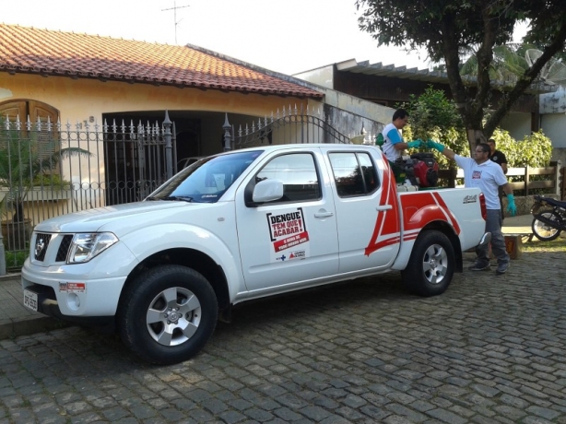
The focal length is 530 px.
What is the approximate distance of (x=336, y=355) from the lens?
4480 millimetres

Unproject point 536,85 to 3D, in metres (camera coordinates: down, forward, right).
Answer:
(-4.75, 20.06, 9.53)

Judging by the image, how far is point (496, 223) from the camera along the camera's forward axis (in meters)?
7.66

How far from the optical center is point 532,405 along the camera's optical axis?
3494mm

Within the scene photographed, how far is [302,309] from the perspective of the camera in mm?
5953

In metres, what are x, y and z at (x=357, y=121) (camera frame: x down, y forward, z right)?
(-2.25, 13.27, 1.84)

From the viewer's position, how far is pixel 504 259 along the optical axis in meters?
7.63

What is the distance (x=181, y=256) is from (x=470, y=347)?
102 inches

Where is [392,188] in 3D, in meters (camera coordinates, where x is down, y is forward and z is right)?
(-0.26, 5.95, 1.21)

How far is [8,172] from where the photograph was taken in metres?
8.14

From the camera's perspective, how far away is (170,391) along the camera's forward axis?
3855 millimetres

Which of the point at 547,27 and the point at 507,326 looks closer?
the point at 507,326

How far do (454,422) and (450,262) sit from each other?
3395 millimetres

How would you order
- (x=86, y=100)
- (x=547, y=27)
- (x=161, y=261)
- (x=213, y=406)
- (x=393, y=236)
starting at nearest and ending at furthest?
(x=213, y=406)
(x=161, y=261)
(x=393, y=236)
(x=547, y=27)
(x=86, y=100)

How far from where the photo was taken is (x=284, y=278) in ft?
16.3

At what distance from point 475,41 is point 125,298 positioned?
354 inches

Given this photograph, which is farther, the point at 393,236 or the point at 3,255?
the point at 3,255

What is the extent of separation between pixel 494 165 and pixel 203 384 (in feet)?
17.7

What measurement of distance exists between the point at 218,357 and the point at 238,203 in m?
1.33

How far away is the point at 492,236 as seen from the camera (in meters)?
7.63

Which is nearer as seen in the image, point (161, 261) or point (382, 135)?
point (161, 261)

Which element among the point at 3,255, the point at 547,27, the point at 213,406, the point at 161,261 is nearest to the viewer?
the point at 213,406

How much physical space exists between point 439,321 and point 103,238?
3.32 metres
